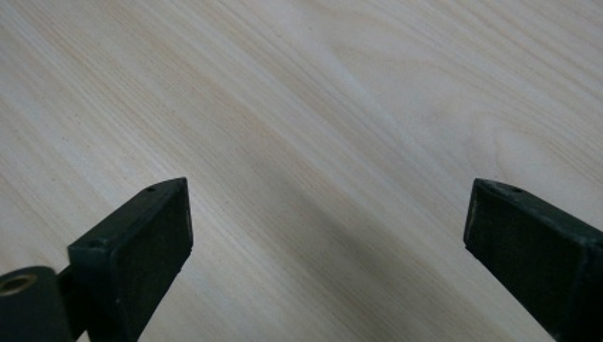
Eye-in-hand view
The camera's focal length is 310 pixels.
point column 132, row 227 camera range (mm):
65
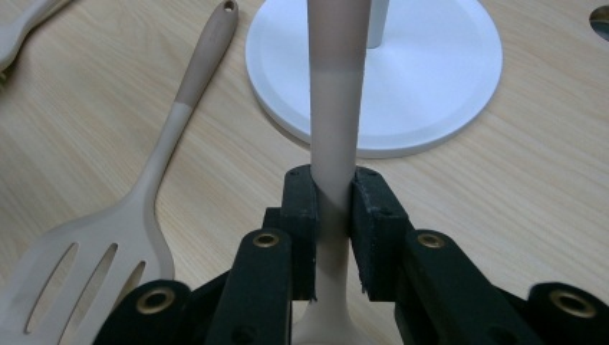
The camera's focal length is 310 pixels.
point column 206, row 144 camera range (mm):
240
